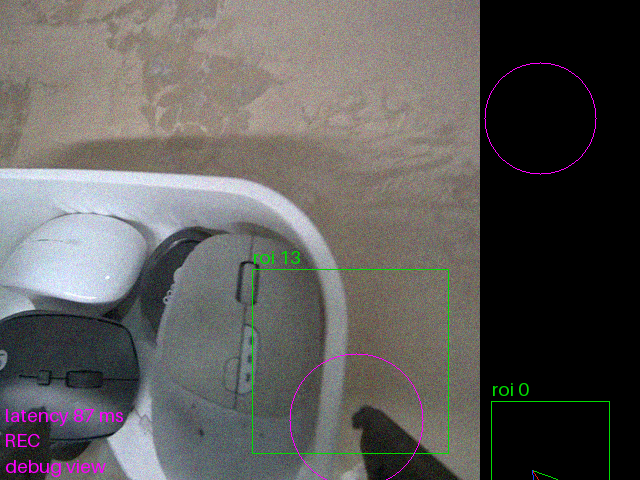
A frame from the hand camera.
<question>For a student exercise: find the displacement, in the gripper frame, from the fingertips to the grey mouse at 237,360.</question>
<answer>right: 0.4 in / up: 0.1 in / forward: 1.0 in</answer>
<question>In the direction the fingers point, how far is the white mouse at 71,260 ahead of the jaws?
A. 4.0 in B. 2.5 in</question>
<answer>A</answer>
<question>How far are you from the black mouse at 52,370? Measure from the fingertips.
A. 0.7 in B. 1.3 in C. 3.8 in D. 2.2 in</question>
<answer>C</answer>
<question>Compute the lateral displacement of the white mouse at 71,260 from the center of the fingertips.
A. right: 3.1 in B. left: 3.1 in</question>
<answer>B</answer>
